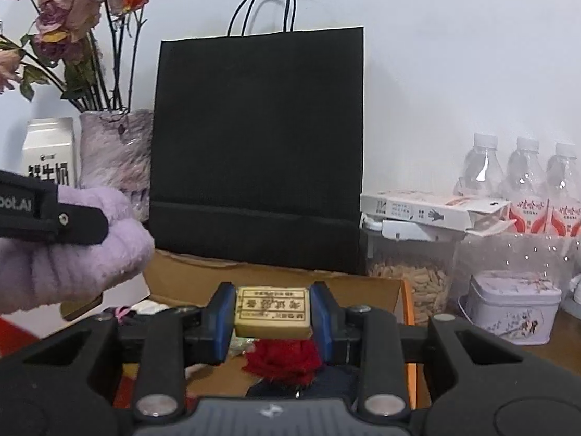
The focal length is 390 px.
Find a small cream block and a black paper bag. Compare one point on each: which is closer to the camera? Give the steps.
Small cream block: at (267, 312), depth ≈ 11.9 cm
Black paper bag: at (259, 122), depth ≈ 41.1 cm
Comparison: 11.9 < 41.1
Answer: small cream block
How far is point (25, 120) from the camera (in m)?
0.64
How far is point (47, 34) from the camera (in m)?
0.35
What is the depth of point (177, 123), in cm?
44.0
